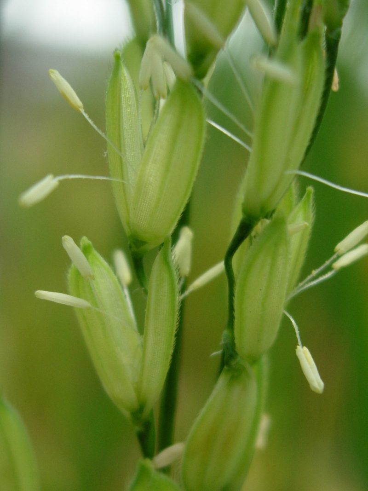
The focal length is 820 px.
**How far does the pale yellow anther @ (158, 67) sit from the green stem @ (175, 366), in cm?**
1.3 cm

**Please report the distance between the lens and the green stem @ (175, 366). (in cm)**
3.6 cm

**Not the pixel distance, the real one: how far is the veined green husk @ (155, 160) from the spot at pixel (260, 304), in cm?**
0.7 cm

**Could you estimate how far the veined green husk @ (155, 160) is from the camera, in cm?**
3.2 cm

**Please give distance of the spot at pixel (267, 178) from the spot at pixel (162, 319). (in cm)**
0.7 cm

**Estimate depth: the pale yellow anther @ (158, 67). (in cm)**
3.2 cm

